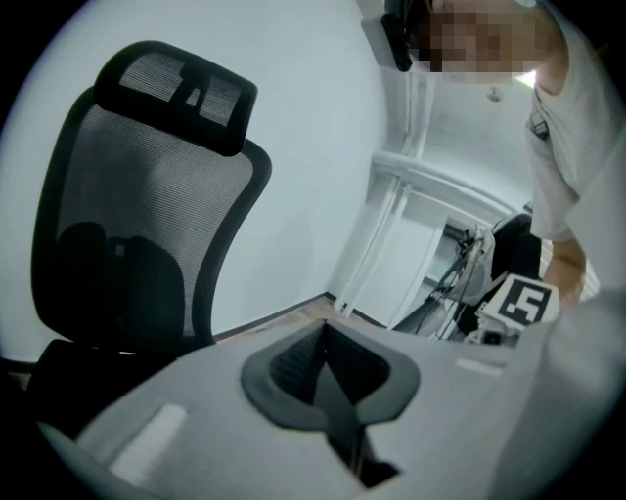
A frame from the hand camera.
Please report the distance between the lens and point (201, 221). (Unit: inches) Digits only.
10

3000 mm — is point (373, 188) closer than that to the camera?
Yes.

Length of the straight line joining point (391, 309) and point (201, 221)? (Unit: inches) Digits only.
95

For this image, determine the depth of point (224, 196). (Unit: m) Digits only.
0.29

